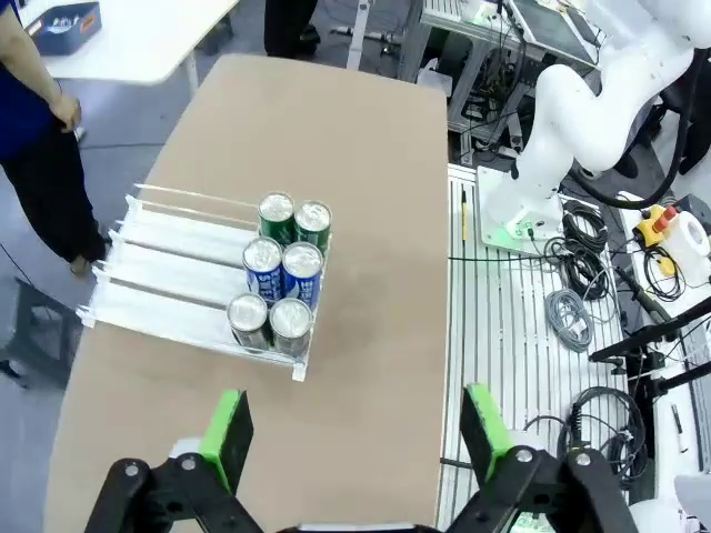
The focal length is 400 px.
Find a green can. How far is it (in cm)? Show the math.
Pixel: (274, 205)
Edge pixels: (260, 219), (293, 219)
Size in pixels = 293 - 260 = 33 px
True size ≈ 4.6 cm
Distance from the camera = focal length * true size / size in pixels = 400 * 4.6 / 33 = 55.8 cm
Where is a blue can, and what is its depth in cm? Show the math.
Pixel: (302, 261)
Edge pixels: (284, 273), (321, 277)
Size in pixels = sqrt((321 - 284)^2 + (277 - 273)^2) = 37 px
True size ≈ 4.8 cm
Distance from the camera = focal length * true size / size in pixels = 400 * 4.8 / 37 = 51.9 cm
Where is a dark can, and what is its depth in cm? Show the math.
Pixel: (312, 217)
Edge pixels: (296, 225), (329, 229)
Size in pixels = sqrt((329 - 296)^2 + (229 - 225)^2) = 33 px
True size ≈ 4.5 cm
Distance from the camera = focal length * true size / size in pixels = 400 * 4.5 / 33 = 54.5 cm
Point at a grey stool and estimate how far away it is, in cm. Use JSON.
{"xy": [20, 332], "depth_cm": 96.5}
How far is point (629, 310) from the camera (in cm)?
89.8
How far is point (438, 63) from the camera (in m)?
2.062
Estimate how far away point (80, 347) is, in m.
0.536
